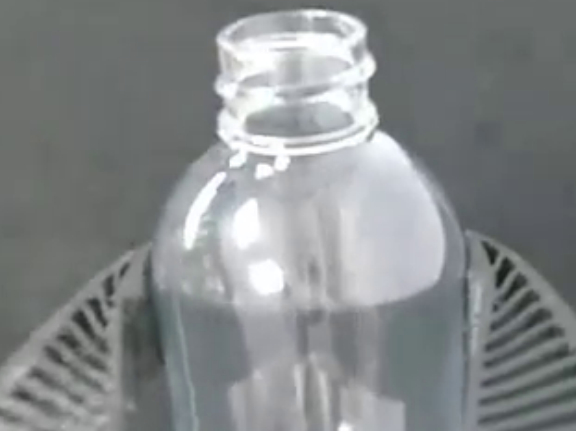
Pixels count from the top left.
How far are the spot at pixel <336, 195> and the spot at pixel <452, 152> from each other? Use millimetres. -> 185 millimeters
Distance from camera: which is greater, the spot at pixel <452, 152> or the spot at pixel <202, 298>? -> the spot at pixel <452, 152>
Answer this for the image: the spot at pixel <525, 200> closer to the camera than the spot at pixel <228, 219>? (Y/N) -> N
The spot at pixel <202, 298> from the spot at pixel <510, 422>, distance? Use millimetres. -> 42 millimeters
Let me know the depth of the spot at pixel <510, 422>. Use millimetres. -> 95 millimeters
